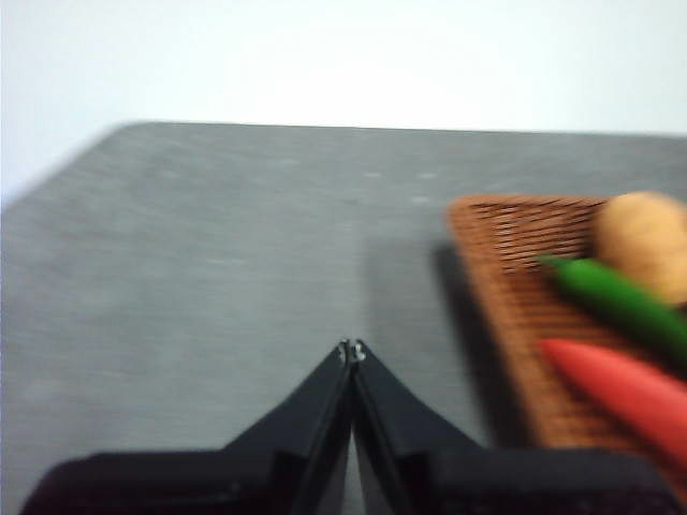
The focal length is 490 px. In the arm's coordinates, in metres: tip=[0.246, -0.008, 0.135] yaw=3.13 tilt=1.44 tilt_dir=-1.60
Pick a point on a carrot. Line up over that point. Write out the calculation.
Carrot: pixel (629, 388)
Spot straight below the gripper: below the image
Offset right in the image ≈ 0.155 m
Offset up in the image ≈ 0.100 m
Image right, in the arm's axes = (cos(yaw), sin(yaw)) = (cos(3.13), sin(3.13)) = (-1.000, 0.012)
Image up, in the arm's axes = (-sin(yaw), cos(yaw)) = (-0.012, -1.000)
Move = offset right × image right + offset up × image up = 0.155 × (-1.000, 0.012) + 0.100 × (-0.012, -1.000) = (-0.156, -0.098) m
New position = tip + move = (0.246, -0.008) + (-0.156, -0.098) = (0.090, -0.106) m
Distance to move = √((-0.156)² + (-0.098)²) = 0.184 m
Already lined up (within 0.02 m)? 0.184 ≥ 0.02, so no
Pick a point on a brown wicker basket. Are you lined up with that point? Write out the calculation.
Brown wicker basket: pixel (514, 278)
Spot straight below the gripper: below the image
Offset right in the image ≈ 0.139 m
Offset up in the image ≈ 0.237 m
Image right, in the arm's axes = (cos(yaw), sin(yaw)) = (cos(3.13), sin(3.13)) = (-1.000, 0.012)
Image up, in the arm's axes = (-sin(yaw), cos(yaw)) = (-0.012, -1.000)
Move = offset right × image right + offset up × image up = 0.139 × (-1.000, 0.012) + 0.237 × (-0.012, -1.000) = (-0.142, -0.235) m
New position = tip + move = (0.246, -0.008) + (-0.142, -0.235) = (0.104, -0.243) m
Distance to move = √((-0.142)² + (-0.235)²) = 0.275 m
Lined up (within 0.02 m)? 0.275 ≥ 0.02, so no
